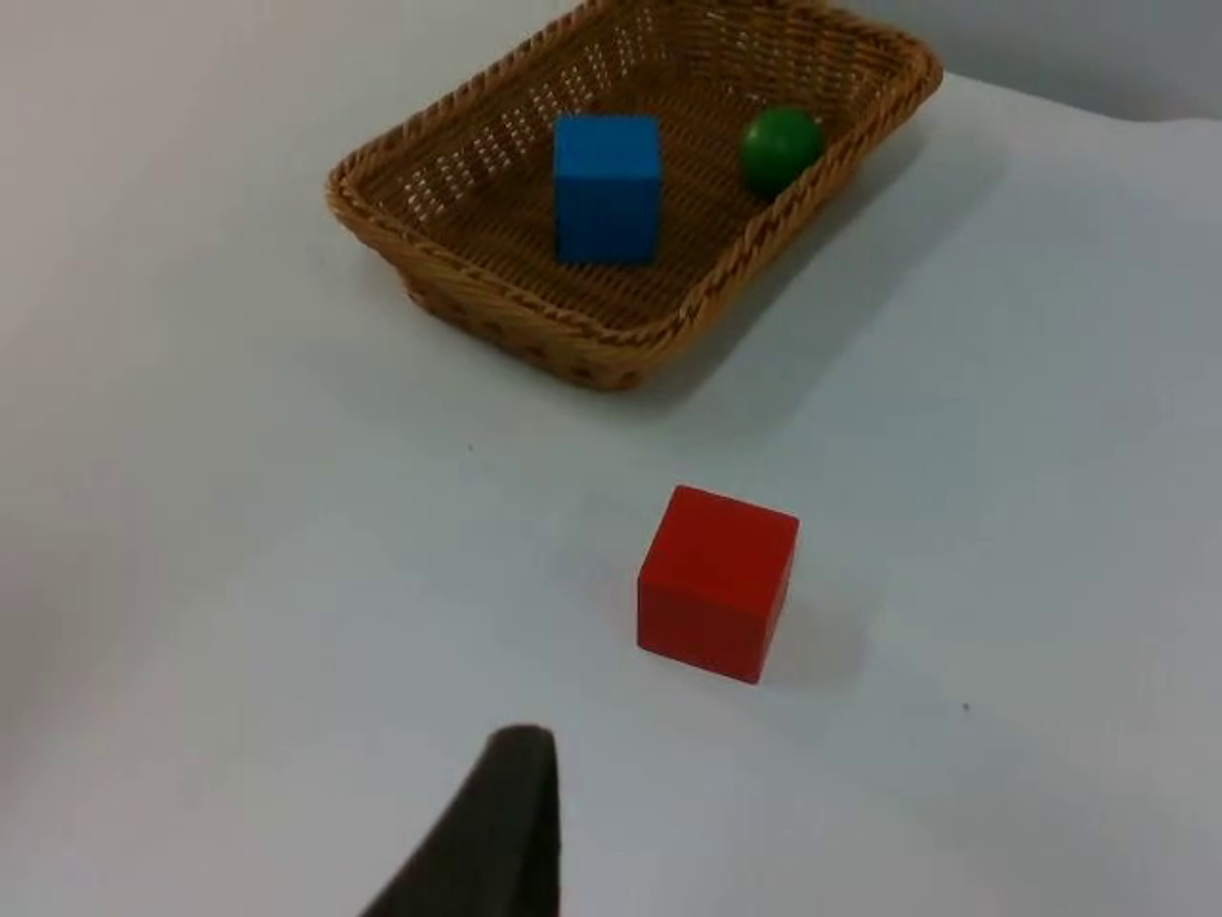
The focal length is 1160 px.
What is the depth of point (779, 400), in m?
0.54
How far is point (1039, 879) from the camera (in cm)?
39.6
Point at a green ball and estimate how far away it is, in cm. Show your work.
Position in the image: (783, 144)
Edge pixels: (745, 179), (808, 116)
Apparent size = √((808 - 745)² + (179 - 116)²) = 89 px
True size ≈ 4.4 cm
Depth = focal length × true size / apparent size = 1160 × 4.4 / 89 = 57.3 cm
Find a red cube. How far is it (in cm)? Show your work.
Position in the image: (715, 572)
Edge pixels: (688, 661), (738, 501)
Apparent size = √((738 - 688)² + (661 - 501)²) = 168 px
True size ≈ 6.5 cm
Depth = focal length × true size / apparent size = 1160 × 6.5 / 168 = 44.9 cm
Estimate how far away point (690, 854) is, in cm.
40.2
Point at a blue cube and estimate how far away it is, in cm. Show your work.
Position in the image: (608, 153)
Edge pixels: (608, 117), (608, 262)
Apparent size = 262 - 117 = 145 px
True size ≈ 6.8 cm
Depth = focal length × true size / apparent size = 1160 × 6.8 / 145 = 54.4 cm
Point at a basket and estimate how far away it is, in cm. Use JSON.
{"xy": [447, 195], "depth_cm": 59.1}
